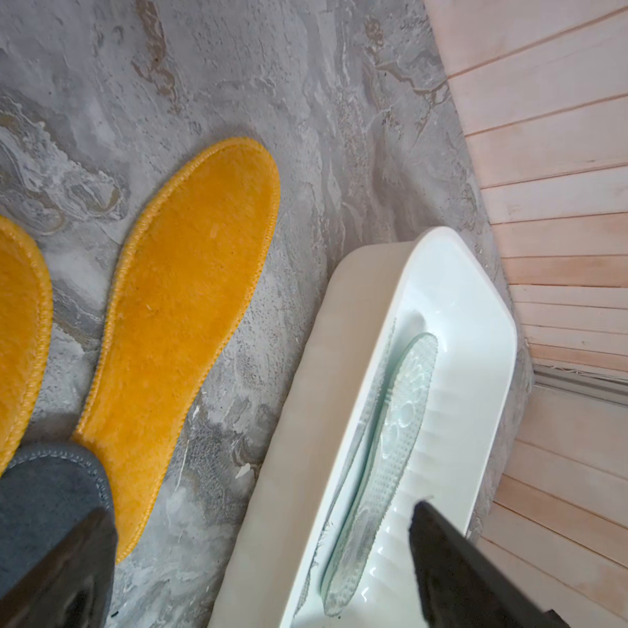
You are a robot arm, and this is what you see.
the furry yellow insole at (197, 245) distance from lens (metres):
0.19
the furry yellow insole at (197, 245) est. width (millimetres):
61
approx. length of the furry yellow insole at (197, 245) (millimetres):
175
